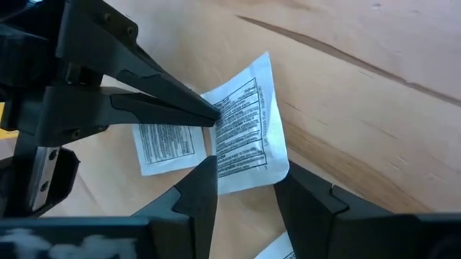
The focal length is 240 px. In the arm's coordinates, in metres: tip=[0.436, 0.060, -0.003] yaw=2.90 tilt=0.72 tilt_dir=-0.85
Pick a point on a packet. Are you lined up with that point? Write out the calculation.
Packet: at (241, 133)
Where the gripper would land if lowered straight down: (252, 169)
Gap right in the image: about -0.006 m
Gap up in the image: about 0.017 m
Image right, in the arm's axes = (cos(yaw), sin(yaw)) = (cos(2.90), sin(2.90)) = (-0.971, 0.239)
Image up, in the arm's axes = (-sin(yaw), cos(yaw)) = (-0.239, -0.971)
Move = gap right * image right + gap up * image up = -0.006 * (-0.971, 0.239) + 0.017 * (-0.239, -0.971) = (0.002, -0.018) m
Goal = tip + move = (0.436, 0.060) + (0.002, -0.018) = (0.438, 0.042) m
Distance to move = sqrt(0.002^2 + (-0.018)^2) = 0.018 m
Lined up (within 0.02 m)? 0.018 < 0.02, so yes
